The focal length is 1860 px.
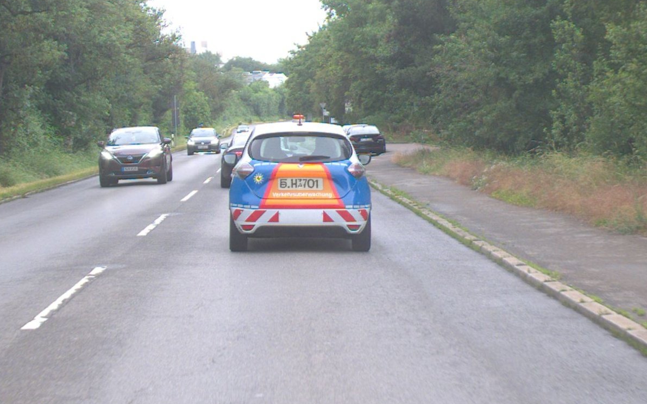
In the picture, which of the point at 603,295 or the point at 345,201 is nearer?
the point at 603,295

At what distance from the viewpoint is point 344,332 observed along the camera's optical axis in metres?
13.6

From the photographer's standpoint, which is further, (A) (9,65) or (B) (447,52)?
(A) (9,65)

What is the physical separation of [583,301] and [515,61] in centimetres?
2963

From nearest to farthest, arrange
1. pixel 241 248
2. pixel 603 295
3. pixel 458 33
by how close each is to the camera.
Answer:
pixel 603 295 → pixel 241 248 → pixel 458 33

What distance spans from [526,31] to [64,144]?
119 feet

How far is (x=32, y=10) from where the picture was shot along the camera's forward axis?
5446 centimetres

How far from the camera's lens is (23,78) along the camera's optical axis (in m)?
65.5

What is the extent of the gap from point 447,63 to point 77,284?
41628 millimetres

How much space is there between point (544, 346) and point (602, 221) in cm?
1305

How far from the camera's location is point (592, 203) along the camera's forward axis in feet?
92.0

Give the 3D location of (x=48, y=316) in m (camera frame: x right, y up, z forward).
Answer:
(-2.21, -0.91, 14.97)

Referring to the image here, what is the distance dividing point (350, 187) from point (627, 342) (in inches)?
331

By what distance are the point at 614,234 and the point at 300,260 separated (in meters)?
4.51

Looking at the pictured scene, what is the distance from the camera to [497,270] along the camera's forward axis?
770 inches

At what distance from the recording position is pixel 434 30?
212 ft

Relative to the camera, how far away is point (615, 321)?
46.2ft

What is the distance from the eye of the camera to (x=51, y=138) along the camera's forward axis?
245 ft

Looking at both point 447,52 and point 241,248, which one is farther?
point 447,52

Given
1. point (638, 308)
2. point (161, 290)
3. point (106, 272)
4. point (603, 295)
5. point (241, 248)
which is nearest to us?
point (638, 308)

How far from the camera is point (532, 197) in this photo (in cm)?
3268

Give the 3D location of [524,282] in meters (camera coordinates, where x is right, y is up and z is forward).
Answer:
(1.94, -0.77, 18.07)

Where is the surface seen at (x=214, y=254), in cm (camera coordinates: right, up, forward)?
(-127, -60, 2158)
